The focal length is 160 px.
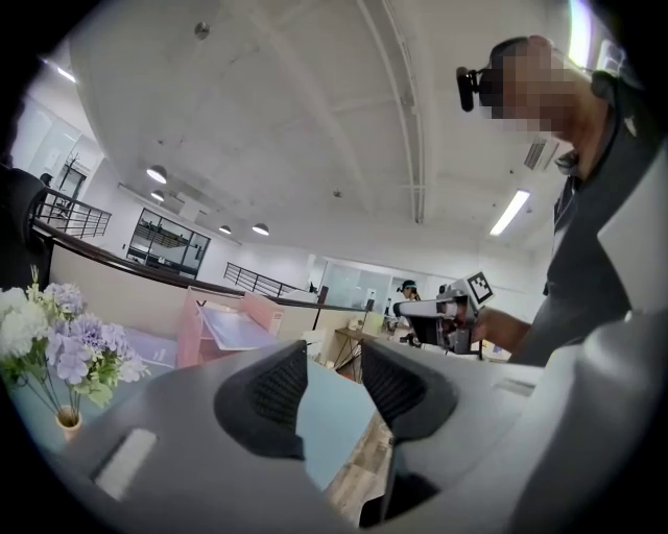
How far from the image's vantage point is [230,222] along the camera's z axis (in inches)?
223.45

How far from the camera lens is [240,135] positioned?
2.442m

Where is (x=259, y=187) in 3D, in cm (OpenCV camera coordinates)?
(-235.4, -236.2, 422.0)

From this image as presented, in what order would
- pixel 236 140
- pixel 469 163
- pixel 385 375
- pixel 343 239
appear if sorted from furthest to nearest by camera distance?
pixel 343 239 > pixel 236 140 > pixel 469 163 > pixel 385 375

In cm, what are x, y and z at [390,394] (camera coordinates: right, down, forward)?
(3.2, 7.7, 7.4)

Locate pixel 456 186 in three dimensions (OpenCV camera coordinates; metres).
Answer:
(2.232, -1.465, 2.328)

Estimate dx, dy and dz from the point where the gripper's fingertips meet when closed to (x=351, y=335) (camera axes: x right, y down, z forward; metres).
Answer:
(0.185, 0.892, 1.872)

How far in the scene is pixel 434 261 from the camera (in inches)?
135.13

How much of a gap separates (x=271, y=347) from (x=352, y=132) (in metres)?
3.058

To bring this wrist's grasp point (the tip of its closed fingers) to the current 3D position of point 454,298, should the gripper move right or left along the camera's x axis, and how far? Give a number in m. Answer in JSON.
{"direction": "right", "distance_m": 0.209}

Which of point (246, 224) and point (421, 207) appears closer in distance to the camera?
point (421, 207)

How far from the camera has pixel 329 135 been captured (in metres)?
2.194

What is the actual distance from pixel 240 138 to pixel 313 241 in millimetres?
3326

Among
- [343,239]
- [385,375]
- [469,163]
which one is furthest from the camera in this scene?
[343,239]

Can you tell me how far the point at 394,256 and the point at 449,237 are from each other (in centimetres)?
149.7

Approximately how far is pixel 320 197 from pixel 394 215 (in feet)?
6.926

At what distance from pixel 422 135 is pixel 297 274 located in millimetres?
4720

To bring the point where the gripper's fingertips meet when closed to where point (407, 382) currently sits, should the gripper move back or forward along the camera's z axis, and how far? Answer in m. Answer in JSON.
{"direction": "back", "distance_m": 0.048}

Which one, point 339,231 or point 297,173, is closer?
point 297,173

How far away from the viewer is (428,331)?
28.1 cm

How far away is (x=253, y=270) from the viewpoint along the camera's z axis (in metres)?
5.495

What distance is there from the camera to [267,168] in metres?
3.424

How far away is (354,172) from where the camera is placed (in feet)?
9.712

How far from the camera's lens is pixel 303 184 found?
3845mm

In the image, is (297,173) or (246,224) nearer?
(297,173)

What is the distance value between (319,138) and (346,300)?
4928 mm

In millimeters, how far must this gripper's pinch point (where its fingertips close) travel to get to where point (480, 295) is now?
273
